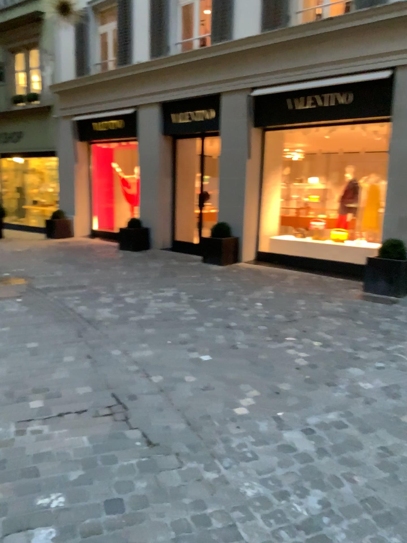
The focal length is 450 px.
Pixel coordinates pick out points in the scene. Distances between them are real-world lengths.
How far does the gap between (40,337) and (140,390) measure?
1445 mm

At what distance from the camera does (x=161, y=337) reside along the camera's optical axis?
4.19 metres

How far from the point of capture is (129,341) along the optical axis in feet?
13.3

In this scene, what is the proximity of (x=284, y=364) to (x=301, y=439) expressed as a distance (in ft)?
3.59

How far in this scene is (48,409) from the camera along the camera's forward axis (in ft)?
9.00

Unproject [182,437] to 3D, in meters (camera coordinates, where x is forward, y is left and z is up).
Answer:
(2.49, 0.11, -0.94)

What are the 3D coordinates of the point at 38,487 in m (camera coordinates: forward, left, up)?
(2.02, 0.73, -0.99)

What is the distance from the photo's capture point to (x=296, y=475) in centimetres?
217

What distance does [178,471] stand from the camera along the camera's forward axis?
219 cm

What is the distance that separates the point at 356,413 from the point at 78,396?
1.75 meters

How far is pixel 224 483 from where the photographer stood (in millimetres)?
2098

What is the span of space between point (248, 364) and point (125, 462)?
4.98 ft

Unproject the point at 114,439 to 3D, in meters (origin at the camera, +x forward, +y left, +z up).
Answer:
(2.44, 0.48, -0.94)

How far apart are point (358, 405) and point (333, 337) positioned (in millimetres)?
1384

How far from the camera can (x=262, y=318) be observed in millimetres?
4848

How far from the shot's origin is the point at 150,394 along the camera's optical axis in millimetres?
3010

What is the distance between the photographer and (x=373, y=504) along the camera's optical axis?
6.50 ft
